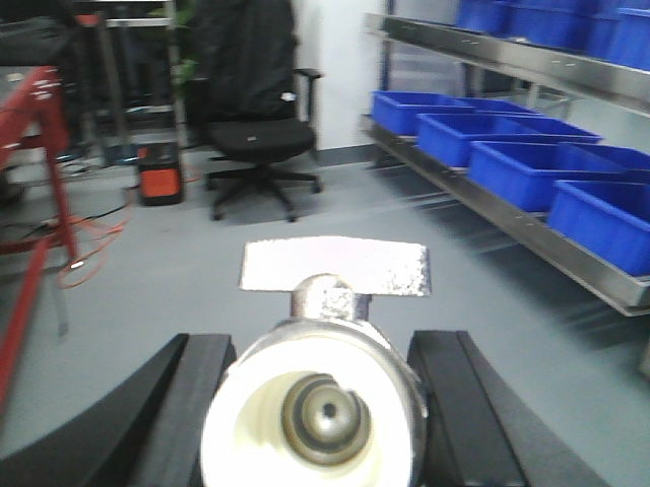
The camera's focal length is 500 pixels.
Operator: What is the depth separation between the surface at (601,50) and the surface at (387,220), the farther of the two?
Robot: 898 mm.
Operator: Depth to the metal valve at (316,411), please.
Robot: 103 mm.
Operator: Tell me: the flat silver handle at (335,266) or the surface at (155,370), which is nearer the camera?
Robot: The surface at (155,370).
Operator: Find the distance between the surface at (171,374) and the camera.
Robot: 97 mm.
